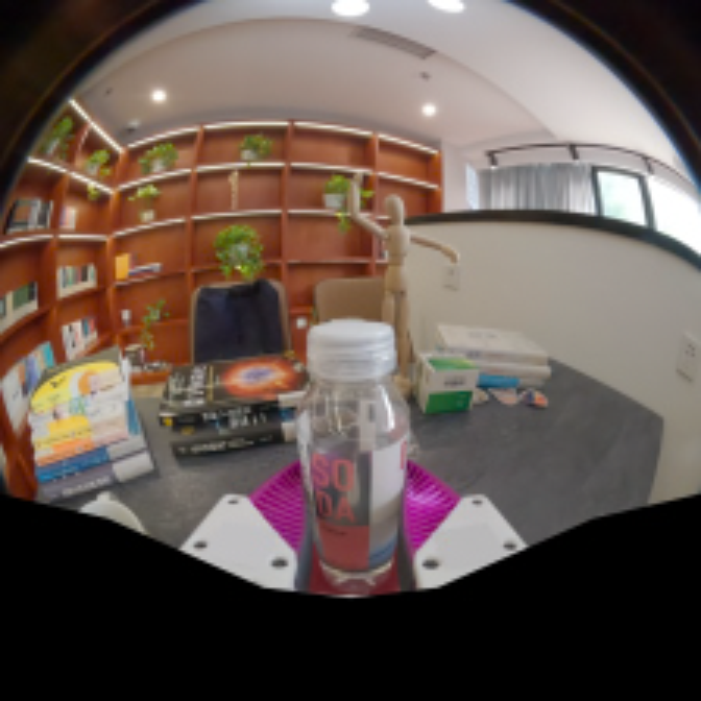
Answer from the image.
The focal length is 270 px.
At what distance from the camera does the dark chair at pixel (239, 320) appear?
34.5 inches

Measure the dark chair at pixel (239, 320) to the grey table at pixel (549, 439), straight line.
36.1 inches

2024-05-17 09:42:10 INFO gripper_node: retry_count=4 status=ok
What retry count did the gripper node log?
The gripper node logged a retry count of 4.

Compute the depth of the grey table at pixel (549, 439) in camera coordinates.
12.5 inches

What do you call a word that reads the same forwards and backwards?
A palindrome

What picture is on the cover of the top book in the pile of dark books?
It shows a glowing orange shape against a dark background.

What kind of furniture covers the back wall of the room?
Wooden shelving

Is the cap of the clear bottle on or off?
On

